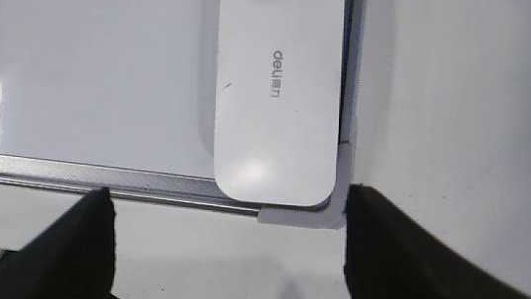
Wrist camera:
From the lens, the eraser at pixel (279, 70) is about 242 mm away.
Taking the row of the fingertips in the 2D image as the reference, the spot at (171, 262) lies below it.
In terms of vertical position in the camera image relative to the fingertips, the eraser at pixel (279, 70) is further up.
